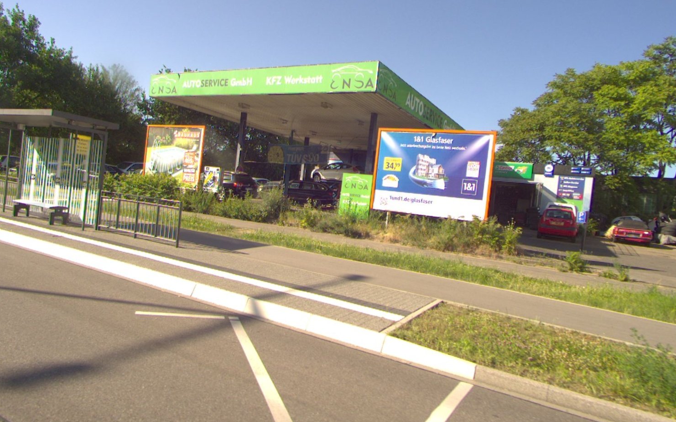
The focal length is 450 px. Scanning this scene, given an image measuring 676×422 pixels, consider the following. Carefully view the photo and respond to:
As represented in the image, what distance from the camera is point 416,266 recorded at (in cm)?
1000

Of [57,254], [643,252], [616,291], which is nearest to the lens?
[57,254]

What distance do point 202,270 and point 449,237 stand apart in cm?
833

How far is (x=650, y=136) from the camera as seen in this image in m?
32.9

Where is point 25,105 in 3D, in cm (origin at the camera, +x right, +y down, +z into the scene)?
(-2834, -926, 3941)

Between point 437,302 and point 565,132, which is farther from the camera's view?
point 565,132

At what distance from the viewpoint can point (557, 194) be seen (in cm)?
3018

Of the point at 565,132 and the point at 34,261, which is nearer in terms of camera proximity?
the point at 34,261

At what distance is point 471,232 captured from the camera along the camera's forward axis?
13.6 m

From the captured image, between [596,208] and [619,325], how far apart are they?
31253 mm

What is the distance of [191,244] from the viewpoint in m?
10.5

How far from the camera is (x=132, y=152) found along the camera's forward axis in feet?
137

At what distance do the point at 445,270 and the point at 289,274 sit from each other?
11.7ft

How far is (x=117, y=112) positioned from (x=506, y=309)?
38.0 m

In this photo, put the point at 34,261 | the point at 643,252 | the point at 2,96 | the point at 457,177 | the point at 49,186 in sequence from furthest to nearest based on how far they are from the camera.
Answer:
the point at 2,96 → the point at 643,252 → the point at 457,177 → the point at 49,186 → the point at 34,261

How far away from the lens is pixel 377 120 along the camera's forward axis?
2257 centimetres

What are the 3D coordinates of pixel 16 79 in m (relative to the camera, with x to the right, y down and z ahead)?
(-24.90, -9.78, 33.52)

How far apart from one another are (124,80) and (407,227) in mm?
43077

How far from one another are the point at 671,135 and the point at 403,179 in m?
33.1

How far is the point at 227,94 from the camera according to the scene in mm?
19271

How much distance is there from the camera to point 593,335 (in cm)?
626

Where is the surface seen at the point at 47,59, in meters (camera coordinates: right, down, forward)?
(-26.35, -13.21, 39.38)

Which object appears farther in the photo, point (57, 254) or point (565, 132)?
point (565, 132)
